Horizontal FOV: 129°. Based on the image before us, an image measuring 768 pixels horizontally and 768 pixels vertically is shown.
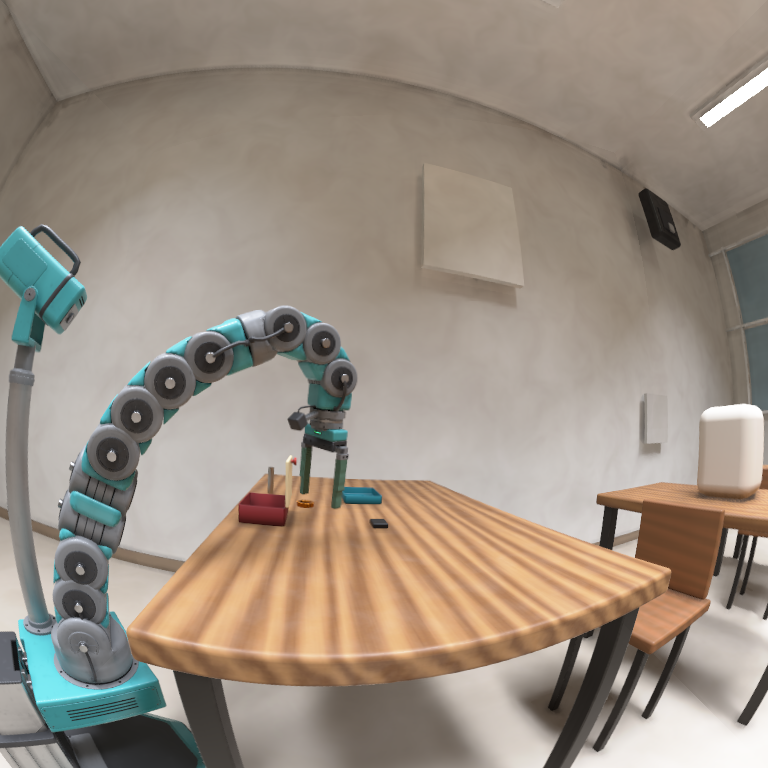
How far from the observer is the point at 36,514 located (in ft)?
4.483

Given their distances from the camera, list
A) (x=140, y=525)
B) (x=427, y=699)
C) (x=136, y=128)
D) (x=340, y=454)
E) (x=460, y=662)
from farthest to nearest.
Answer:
(x=136, y=128) > (x=140, y=525) > (x=427, y=699) > (x=340, y=454) > (x=460, y=662)

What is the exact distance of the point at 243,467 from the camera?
5.835 feet

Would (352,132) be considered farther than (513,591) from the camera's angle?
Yes

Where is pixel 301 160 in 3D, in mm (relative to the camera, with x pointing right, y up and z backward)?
(-602, 1630, -2079)

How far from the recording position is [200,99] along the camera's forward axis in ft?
6.444

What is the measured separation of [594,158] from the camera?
9.469 feet

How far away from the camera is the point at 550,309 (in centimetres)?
236.0

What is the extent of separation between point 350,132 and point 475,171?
106.9cm

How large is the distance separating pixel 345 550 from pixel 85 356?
2165 mm

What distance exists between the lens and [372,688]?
89.8cm

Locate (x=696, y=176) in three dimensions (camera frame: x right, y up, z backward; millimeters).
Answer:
(4060, 2696, -2504)

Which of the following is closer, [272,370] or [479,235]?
[272,370]

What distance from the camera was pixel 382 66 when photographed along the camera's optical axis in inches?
87.21

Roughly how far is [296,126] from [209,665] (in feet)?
9.939

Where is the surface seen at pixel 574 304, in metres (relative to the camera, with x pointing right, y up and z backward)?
(1.544, 0.644, -2.429)

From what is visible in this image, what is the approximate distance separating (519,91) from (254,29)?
2550 mm

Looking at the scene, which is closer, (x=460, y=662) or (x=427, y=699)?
(x=460, y=662)

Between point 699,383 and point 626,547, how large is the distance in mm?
2272

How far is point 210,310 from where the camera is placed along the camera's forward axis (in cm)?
183.7

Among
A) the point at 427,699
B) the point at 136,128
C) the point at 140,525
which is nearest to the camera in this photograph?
the point at 427,699

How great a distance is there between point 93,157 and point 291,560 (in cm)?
344.6

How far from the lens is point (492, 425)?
2132 millimetres
